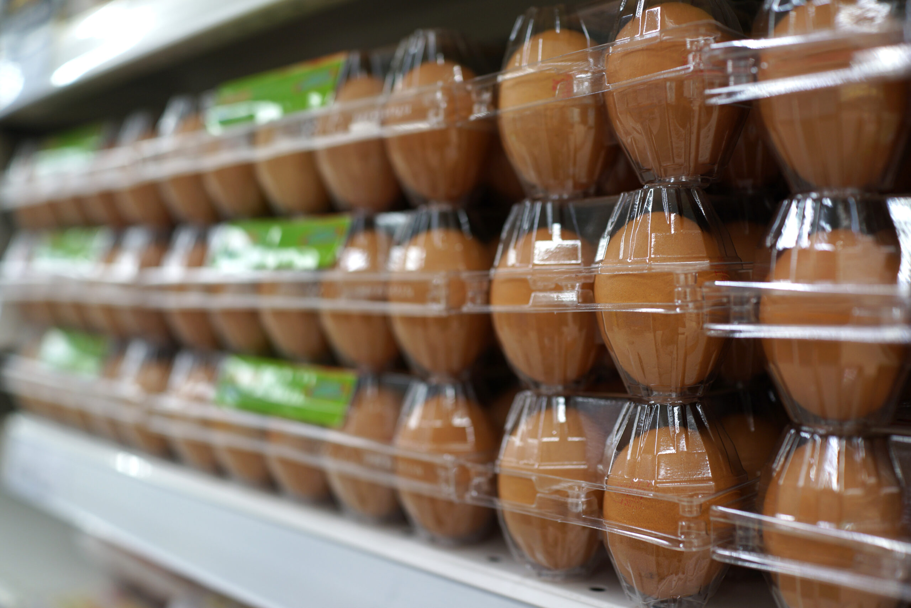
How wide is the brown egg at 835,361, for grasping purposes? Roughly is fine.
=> 51 mm.
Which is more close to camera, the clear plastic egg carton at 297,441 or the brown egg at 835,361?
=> The brown egg.
